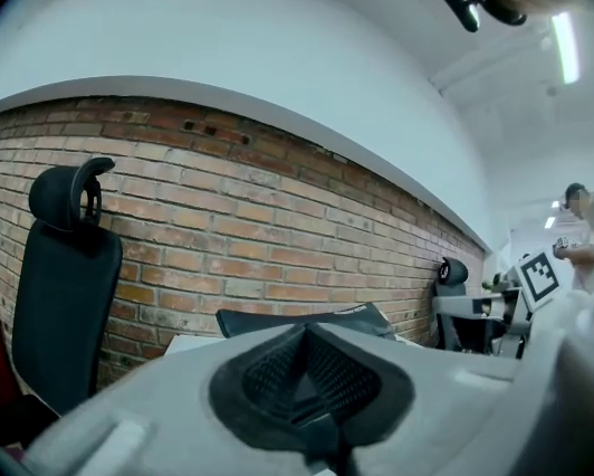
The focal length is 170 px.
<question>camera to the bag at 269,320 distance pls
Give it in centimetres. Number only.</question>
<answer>19.0</answer>
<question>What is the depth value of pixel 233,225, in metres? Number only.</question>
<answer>0.476</answer>
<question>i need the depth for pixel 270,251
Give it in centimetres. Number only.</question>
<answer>51.1</answer>
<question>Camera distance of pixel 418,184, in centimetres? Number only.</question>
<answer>63.9</answer>
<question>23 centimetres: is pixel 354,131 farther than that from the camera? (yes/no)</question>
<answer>yes</answer>
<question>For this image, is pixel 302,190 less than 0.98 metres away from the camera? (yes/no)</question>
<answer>yes</answer>
